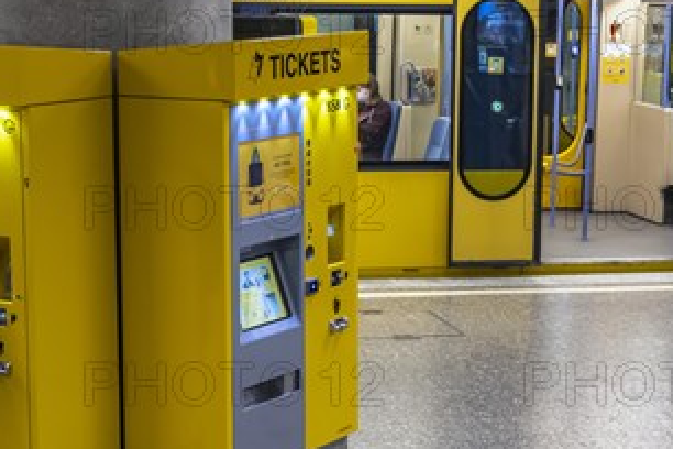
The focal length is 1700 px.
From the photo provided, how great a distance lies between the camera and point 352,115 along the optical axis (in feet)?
21.2

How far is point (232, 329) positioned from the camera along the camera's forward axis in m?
5.76

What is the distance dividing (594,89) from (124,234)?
10.3 meters

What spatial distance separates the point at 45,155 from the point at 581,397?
4450mm

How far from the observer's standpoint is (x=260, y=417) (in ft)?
19.5

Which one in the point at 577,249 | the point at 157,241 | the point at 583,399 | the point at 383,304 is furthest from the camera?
the point at 577,249

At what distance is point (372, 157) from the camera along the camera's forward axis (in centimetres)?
1247

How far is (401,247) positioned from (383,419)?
3960 millimetres

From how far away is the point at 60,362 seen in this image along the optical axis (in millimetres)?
5713

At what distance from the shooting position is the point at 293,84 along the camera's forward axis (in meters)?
5.95

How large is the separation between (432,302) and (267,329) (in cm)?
576

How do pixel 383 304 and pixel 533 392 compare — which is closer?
pixel 533 392

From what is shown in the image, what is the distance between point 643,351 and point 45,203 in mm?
5614

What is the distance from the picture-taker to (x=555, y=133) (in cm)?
1477

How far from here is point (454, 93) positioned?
12504 millimetres

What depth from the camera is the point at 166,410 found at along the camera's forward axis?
232 inches

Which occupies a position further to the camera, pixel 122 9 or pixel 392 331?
pixel 392 331

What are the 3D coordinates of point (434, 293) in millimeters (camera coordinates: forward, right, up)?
(12017, 691, -490)

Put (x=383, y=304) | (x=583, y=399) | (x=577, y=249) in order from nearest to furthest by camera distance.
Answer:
1. (x=583, y=399)
2. (x=383, y=304)
3. (x=577, y=249)

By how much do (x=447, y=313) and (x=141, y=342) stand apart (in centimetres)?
557

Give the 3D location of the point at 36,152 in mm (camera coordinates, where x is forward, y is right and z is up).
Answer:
(5523, -978, 233)

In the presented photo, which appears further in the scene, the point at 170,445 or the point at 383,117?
the point at 383,117

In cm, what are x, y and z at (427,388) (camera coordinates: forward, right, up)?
(933, 50, -90)
